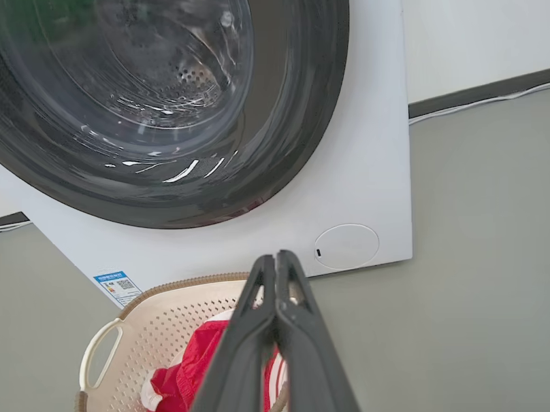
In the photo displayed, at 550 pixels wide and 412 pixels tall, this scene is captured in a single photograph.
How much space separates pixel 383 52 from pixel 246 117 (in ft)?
0.55

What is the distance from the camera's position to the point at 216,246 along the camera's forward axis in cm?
58.9

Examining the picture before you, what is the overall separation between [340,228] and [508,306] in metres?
0.26

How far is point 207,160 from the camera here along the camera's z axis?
1.389ft

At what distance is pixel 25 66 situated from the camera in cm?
39.6

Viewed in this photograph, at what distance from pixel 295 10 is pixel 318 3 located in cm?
2.3

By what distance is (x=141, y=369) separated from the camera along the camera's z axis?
1.681 feet

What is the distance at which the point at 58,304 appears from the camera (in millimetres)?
744

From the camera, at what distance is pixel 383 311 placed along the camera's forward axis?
529 mm

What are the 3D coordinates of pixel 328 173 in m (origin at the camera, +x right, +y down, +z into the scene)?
(0.077, -0.046, 0.483)

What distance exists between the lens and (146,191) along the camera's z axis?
455 millimetres

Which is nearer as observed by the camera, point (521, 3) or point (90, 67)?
point (90, 67)

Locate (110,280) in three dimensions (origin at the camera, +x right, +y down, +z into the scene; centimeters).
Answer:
(-32.4, 14.8, 65.1)

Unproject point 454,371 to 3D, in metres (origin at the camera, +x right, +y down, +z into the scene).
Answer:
(0.238, 0.220, 0.440)

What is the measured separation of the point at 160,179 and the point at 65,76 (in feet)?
0.57

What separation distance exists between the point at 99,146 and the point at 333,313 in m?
0.43

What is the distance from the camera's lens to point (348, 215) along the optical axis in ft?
1.74

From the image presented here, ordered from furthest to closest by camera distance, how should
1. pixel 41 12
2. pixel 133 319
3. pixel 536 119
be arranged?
pixel 536 119 > pixel 133 319 > pixel 41 12

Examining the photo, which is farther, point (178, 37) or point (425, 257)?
point (425, 257)

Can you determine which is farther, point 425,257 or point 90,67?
point 425,257

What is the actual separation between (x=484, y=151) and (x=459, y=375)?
494 mm

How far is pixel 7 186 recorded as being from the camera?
1.584ft

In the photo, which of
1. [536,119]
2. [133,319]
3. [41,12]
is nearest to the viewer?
[41,12]
